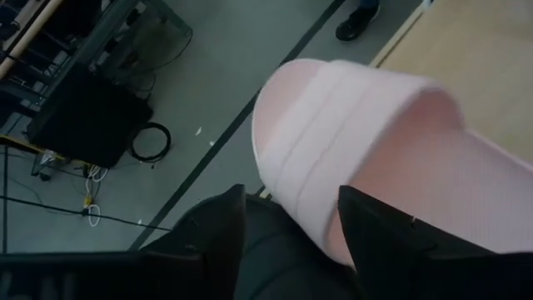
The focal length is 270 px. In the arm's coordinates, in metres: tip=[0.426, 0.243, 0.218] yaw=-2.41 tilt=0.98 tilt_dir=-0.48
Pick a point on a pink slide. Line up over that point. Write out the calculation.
Pink slide: at (358, 125)
Where the gripper would land: (310, 213)
Error right in the picture ~ 0.030 m
Error up in the picture ~ 0.032 m
Picture right, in the arm's axes = (cos(yaw), sin(yaw)) = (cos(-2.41), sin(-2.41)) = (-0.744, -0.668)
Picture up, in the arm's axes = (-sin(yaw), cos(yaw)) = (0.668, -0.744)
Move = error right * picture right + error up * picture up = 0.030 * (-0.744, -0.668) + 0.032 * (0.668, -0.744) = (-0.001, -0.044) m
Goal = tip + move = (0.426, 0.243) + (-0.001, -0.044) = (0.425, 0.199) m
Distance to move = sqrt((-0.001)**2 + (-0.044)**2) = 0.044 m
Lined up before the move (within 0.02 m)? 0.044 >= 0.02, so no
